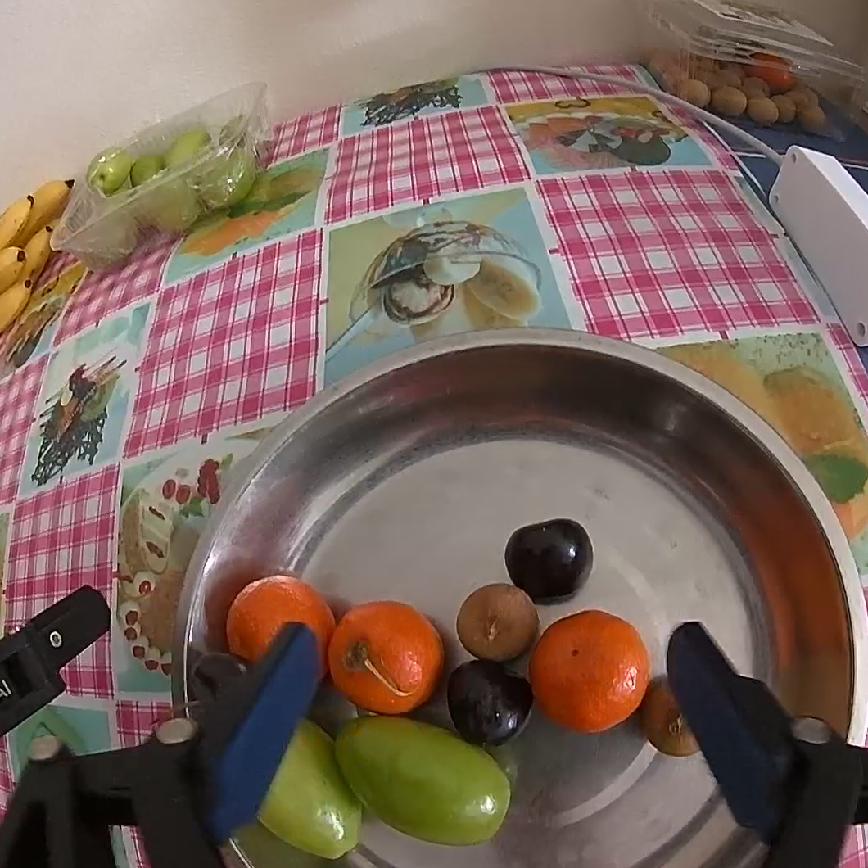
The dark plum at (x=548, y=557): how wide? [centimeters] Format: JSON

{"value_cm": 2.8}

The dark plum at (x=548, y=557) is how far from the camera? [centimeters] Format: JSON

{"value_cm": 15.3}

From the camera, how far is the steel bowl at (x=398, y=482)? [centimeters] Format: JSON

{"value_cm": 19.2}

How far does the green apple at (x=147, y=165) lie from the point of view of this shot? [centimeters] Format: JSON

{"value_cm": 28.9}

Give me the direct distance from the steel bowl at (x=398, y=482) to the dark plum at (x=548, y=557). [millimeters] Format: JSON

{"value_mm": 70}

